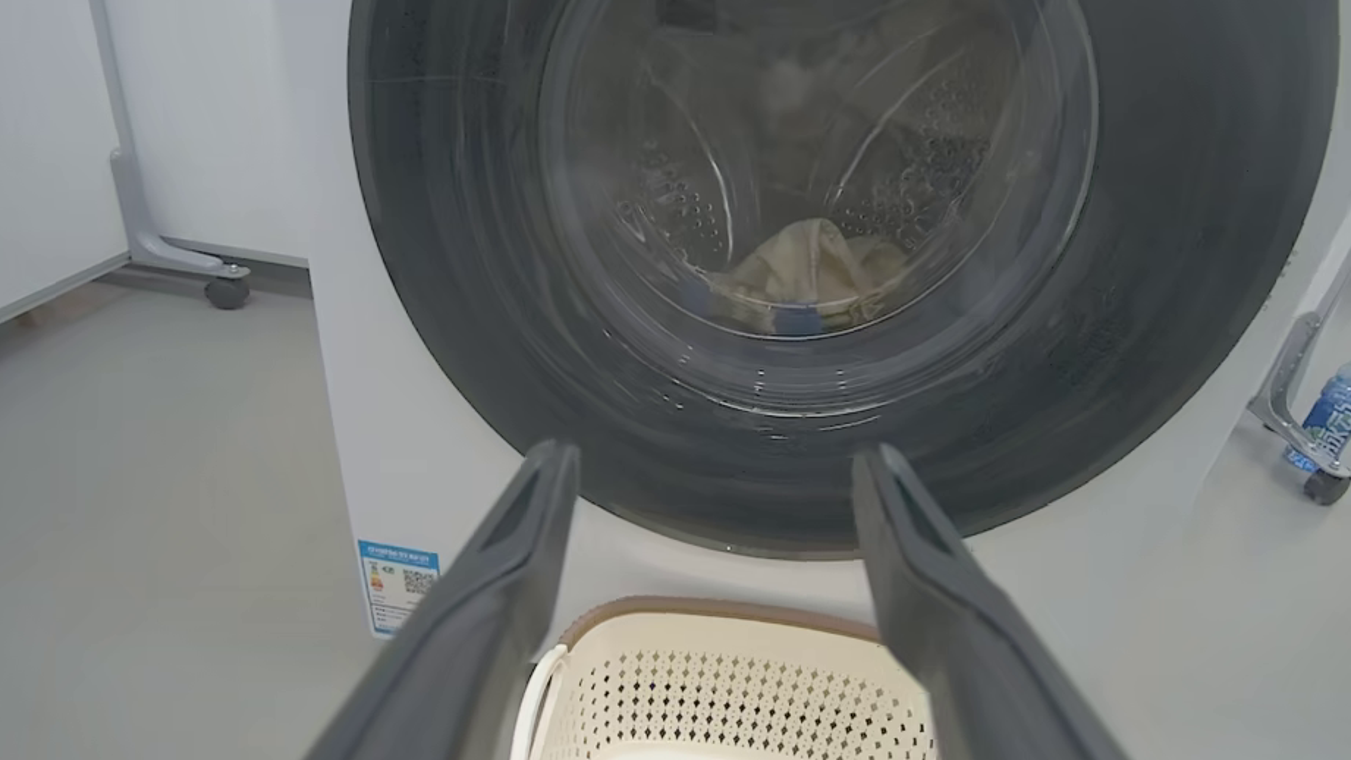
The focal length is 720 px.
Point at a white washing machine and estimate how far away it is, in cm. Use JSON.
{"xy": [833, 150], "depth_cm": 43.3}
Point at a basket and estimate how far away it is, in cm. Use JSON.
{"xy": [722, 740], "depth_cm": 56.5}
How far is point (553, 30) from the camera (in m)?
0.371
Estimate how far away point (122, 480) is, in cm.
75.0
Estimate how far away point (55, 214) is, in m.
0.917
